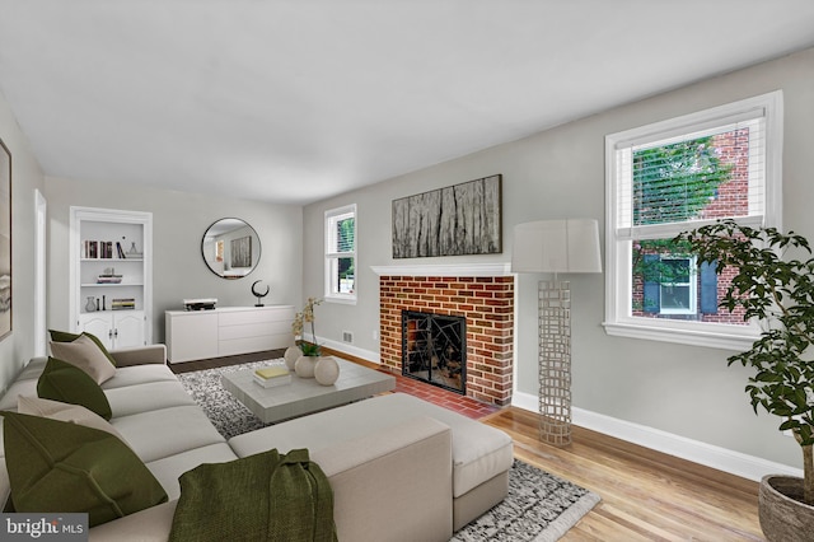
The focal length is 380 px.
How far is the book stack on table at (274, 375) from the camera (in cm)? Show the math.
Endpoints: (253, 380), (291, 373)
Physical size ≈ 27.9 cm
Apparent size = sqrt((291 - 253)^2 + (380 - 373)^2) = 39 px
Distance from the camera = focal length * physical size / apparent size = 380 * 27.9 / 39 = 271.8 cm
